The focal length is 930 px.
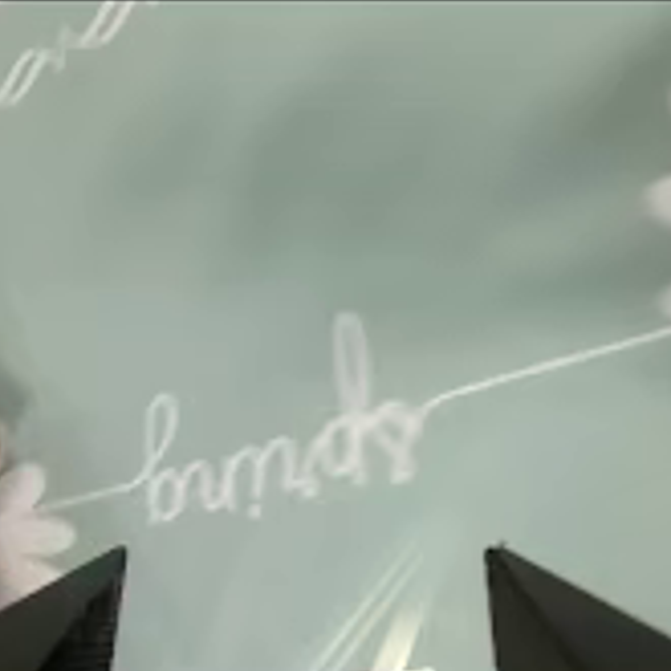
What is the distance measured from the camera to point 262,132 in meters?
0.234

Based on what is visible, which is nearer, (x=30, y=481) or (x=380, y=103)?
(x=380, y=103)

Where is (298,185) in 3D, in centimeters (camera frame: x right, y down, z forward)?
(-0.9, -3.7, 23.3)

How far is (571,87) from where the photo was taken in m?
0.201

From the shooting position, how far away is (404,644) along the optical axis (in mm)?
255

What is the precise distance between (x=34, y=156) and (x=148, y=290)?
51mm

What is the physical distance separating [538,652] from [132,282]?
0.153 metres

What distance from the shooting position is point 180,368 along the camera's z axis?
263 mm

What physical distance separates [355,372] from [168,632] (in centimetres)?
11.8

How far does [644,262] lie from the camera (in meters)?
0.203

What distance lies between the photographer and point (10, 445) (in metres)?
0.302

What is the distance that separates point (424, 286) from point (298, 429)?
0.179 ft

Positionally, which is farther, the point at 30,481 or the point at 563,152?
the point at 30,481

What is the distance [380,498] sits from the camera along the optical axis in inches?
9.67

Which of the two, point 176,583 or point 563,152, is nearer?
point 563,152

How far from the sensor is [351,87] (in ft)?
0.727

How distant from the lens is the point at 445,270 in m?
0.223

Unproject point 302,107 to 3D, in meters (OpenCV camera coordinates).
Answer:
(-0.008, -0.055, 0.228)

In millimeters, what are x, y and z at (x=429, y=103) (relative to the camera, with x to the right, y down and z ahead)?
(21, -52, 215)

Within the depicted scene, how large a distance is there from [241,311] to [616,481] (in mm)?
104

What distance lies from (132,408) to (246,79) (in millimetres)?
102
